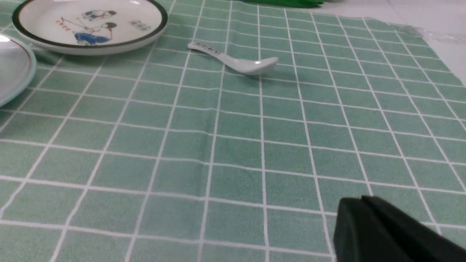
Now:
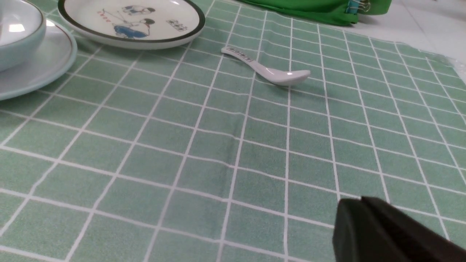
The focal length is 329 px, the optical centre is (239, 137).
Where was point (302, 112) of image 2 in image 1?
[275, 99]
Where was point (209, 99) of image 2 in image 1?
[179, 98]
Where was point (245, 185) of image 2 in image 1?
[221, 181]
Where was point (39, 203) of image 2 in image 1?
[8, 226]
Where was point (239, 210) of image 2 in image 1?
[216, 207]
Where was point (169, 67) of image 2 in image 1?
[135, 69]
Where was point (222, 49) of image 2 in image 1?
[188, 45]
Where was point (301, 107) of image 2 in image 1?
[273, 94]
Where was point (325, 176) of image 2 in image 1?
[302, 161]
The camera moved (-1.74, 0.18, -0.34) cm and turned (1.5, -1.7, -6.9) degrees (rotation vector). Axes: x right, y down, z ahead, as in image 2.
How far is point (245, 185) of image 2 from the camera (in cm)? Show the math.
Match in image 1: (221, 181)
Lens distortion: small
With the camera's turn undone = (221, 181) rotated by (-1.5, 1.7, 6.9) degrees = (225, 188)
Shift in x = 225 − 245 = -20 px
Pixels from centre = 225 − 239 = -14 px
Depth = (focal length × move right − pixels from centre × move ahead) ÷ shift = (329 × (-1.74) − (-14) × (-0.34)) ÷ (-20) = (-572.46 − 4.76) ÷ (-20) = -577.22 ÷ (-20) = 28.9 cm
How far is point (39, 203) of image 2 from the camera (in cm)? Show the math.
Match in image 1: (8, 226)
Lens distortion: small
With the camera's turn undone = (8, 226) rotated by (-1.5, 1.7, 6.9) degrees = (12, 206)
Shift in x = 12 − 39 = -27 px
Pixels from centre = 12 − 239 = -227 px
Depth = (focal length × move right − pixels from centre × move ahead) ÷ shift = (329 × (-1.74) − (-227) × (-0.34)) ÷ (-27) = (-572.46 − 77.18) ÷ (-27) = -649.64 ÷ (-27) = 24.1 cm
